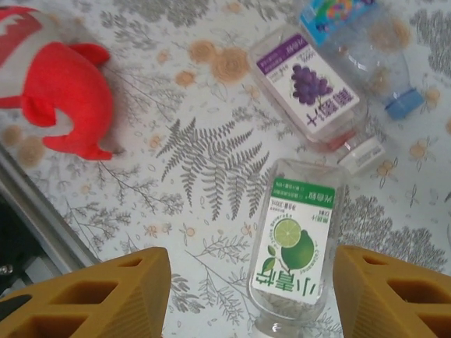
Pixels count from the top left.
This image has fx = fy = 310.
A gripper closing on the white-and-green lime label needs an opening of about 5 centimeters.
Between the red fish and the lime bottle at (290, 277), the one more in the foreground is the lime bottle.
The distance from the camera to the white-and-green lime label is 25 centimeters.
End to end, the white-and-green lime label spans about 9 centimeters.
